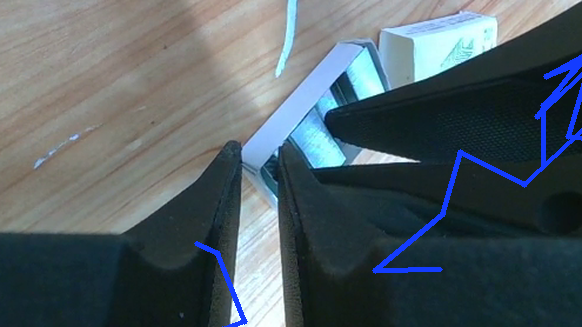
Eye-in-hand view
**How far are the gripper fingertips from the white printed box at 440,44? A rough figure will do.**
3 inches.

